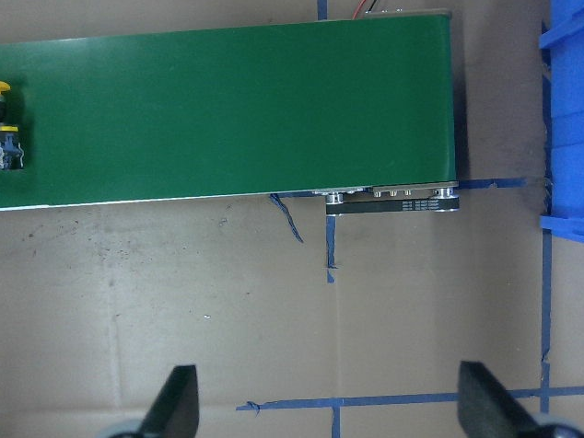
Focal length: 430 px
Does the point at x=449, y=164 appear closer to the camera than the point at x=426, y=360 in this picture? Answer yes or no.
=> yes
If you measured from the camera, how much farther would the point at x=346, y=361 be than the point at x=407, y=190?
=> 3.6 inches.
What's the range from the camera to the point at x=510, y=398?
=> The camera is 4.7 inches from the point at x=510, y=398.
Please give distance of the point at x=346, y=361 from the point at x=407, y=190.
=> Close to 8.3 inches.
Would the point at x=44, y=84 be farther from the viewpoint than the point at x=274, y=336? Answer yes or no.
=> no
